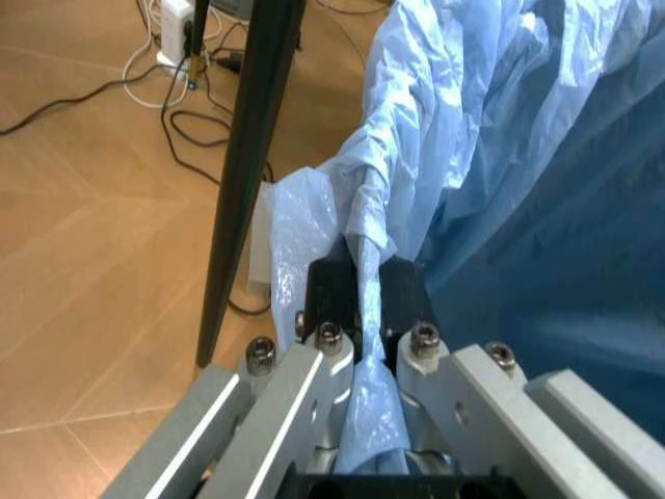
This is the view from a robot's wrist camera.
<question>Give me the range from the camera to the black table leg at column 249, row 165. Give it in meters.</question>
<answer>roughly 0.373 m</answer>
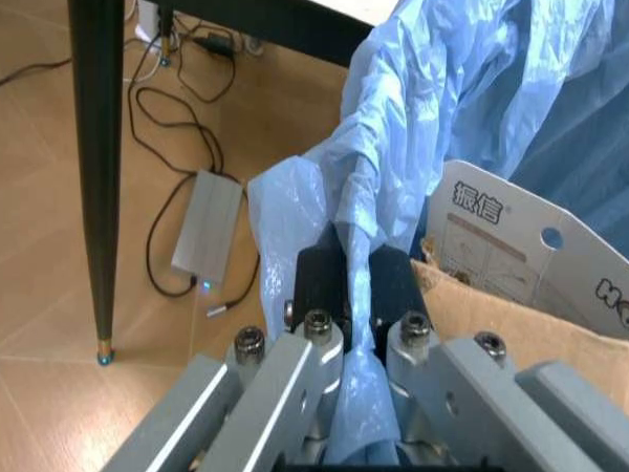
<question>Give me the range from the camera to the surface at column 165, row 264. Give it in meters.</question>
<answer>roughly 0.902 m</answer>
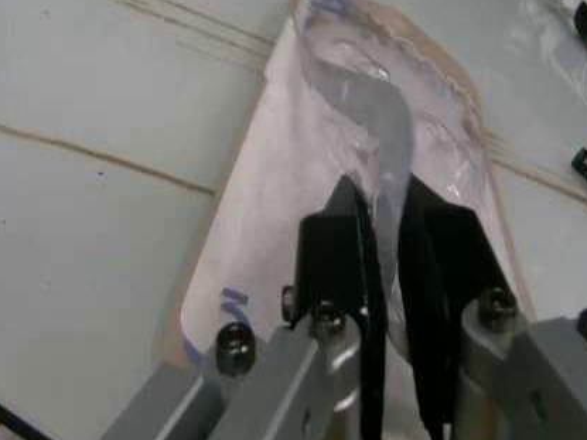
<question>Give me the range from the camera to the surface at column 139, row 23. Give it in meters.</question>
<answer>roughly 0.174 m</answer>
